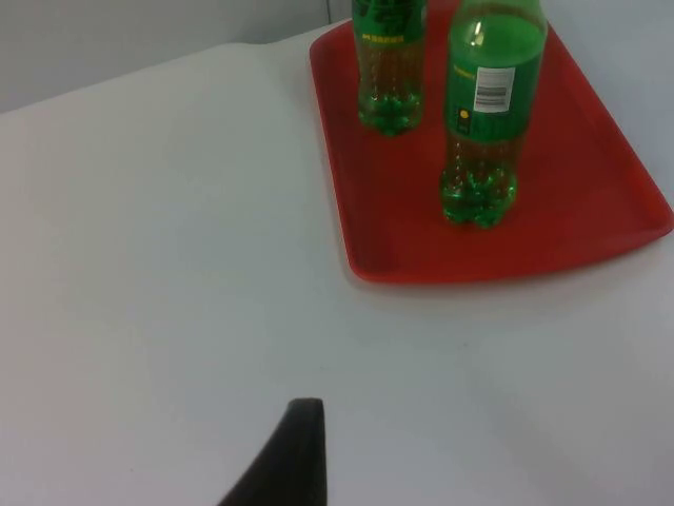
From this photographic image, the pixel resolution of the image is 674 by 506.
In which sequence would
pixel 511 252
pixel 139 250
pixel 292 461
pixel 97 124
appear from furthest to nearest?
1. pixel 97 124
2. pixel 139 250
3. pixel 511 252
4. pixel 292 461

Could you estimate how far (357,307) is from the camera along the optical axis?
489 mm

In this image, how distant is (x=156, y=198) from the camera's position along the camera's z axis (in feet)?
1.915

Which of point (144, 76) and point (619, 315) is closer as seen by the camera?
point (619, 315)

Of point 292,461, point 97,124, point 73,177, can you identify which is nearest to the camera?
point 292,461

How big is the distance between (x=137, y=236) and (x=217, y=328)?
0.420ft

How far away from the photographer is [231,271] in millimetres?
522

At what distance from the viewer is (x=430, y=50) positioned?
69.6 centimetres

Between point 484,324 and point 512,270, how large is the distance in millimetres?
47

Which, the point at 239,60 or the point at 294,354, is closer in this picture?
the point at 294,354

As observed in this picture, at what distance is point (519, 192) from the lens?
550 millimetres

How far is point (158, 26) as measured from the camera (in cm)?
69.6

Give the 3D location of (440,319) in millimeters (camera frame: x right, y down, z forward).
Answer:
(73, 41, 476)

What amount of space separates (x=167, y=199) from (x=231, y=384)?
206 mm

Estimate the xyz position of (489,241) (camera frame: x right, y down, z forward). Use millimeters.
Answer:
(118, -18, 517)

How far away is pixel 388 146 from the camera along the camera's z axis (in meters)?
0.603

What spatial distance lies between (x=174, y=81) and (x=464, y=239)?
14.85 inches

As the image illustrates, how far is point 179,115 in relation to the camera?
66.2 centimetres

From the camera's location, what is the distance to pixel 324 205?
56.2 centimetres

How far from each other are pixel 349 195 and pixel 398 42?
0.430 feet

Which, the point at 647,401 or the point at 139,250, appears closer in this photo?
the point at 647,401

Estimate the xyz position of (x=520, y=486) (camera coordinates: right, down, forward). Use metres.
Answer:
(0.109, 0.134, 0.394)

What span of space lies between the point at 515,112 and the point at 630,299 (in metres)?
0.162
